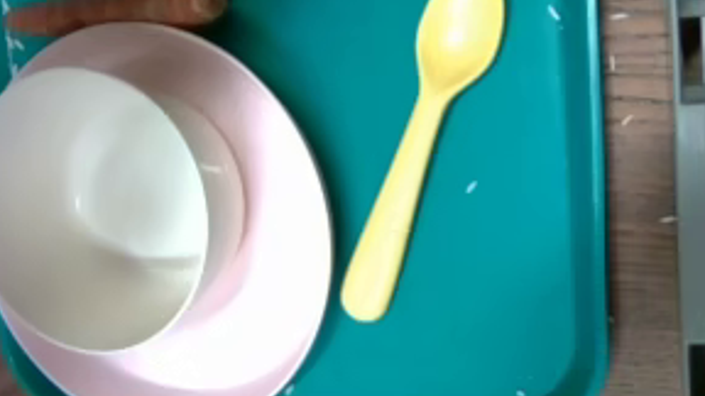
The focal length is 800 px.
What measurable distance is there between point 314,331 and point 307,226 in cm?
4.5

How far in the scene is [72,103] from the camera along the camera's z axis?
0.396m

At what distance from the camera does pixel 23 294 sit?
394 mm

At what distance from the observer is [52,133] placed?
40.3cm

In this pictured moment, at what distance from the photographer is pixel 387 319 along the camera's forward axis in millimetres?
356

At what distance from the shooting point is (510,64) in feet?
1.033

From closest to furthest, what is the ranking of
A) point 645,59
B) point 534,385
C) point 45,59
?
point 645,59, point 534,385, point 45,59

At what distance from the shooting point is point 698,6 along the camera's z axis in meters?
0.195

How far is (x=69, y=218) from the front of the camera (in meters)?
0.416

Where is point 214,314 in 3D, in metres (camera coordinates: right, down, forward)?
(-0.061, 0.054, 0.388)

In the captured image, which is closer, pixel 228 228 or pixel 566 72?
pixel 566 72

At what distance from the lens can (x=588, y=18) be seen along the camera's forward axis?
289 millimetres

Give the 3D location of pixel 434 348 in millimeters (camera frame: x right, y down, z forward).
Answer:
(37, 66, 348)

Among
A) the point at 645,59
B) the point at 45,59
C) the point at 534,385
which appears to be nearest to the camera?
the point at 645,59

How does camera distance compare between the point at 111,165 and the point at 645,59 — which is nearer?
the point at 645,59

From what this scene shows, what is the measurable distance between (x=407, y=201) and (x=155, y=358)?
156 mm

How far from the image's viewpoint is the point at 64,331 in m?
0.377

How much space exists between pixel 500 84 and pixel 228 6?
0.128m

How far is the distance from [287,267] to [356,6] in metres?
0.118

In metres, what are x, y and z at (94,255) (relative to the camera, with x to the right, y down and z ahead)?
(-0.120, 0.028, 0.412)

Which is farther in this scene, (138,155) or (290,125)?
(138,155)

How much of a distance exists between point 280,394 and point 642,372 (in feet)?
0.558

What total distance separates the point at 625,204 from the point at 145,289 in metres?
0.226
